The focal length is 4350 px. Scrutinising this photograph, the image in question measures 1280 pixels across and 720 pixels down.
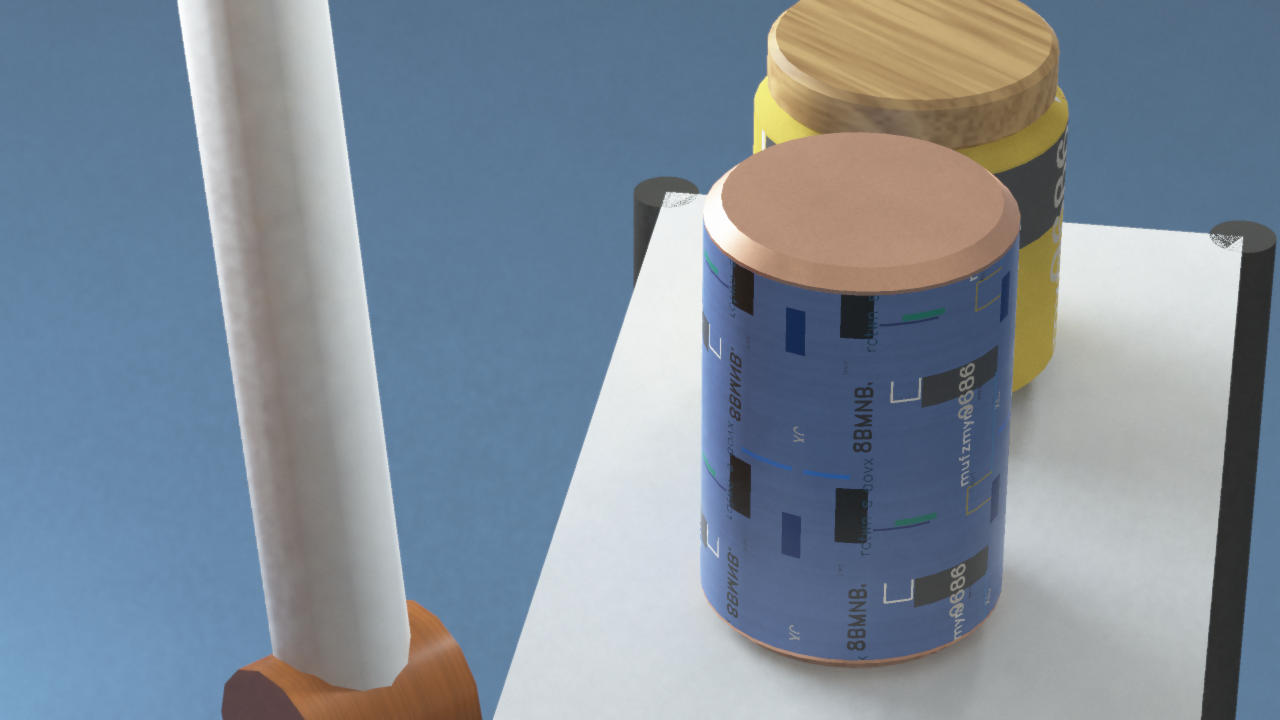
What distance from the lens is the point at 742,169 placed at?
1025 millimetres

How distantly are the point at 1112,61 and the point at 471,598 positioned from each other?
60.0cm

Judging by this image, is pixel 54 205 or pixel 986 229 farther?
pixel 54 205

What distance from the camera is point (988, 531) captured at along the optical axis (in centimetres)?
103.7

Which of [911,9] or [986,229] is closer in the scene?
[986,229]

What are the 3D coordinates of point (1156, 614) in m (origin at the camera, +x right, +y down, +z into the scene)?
(0.126, 0.062, 1.061)

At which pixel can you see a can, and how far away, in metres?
[856, 396], 0.997 metres

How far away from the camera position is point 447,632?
1.495 metres

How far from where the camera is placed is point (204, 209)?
2148 millimetres

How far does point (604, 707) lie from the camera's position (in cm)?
102.7

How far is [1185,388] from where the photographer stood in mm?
1153

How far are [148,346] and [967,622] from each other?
3.409 feet

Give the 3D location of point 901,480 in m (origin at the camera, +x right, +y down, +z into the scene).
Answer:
(0.061, 0.028, 1.010)

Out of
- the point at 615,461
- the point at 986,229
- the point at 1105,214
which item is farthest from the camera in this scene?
the point at 1105,214

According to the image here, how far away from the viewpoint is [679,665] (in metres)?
1.042

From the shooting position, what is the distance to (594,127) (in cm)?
222.3

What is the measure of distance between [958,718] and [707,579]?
0.241 feet

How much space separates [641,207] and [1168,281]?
0.501ft
